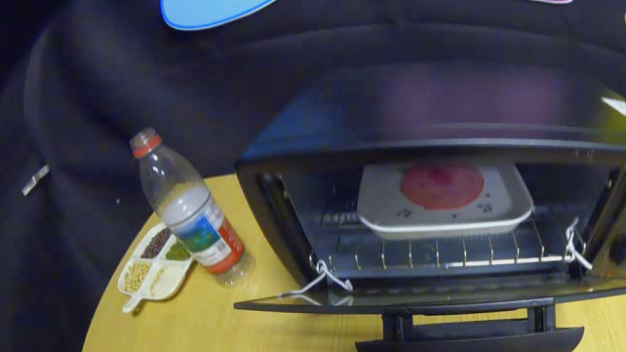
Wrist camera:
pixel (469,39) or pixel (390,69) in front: pixel (390,69)
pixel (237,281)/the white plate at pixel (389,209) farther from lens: pixel (237,281)
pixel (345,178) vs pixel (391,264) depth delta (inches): 3.8
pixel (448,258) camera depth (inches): 10.1
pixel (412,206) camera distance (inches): 11.9
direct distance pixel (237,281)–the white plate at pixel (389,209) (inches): 8.2
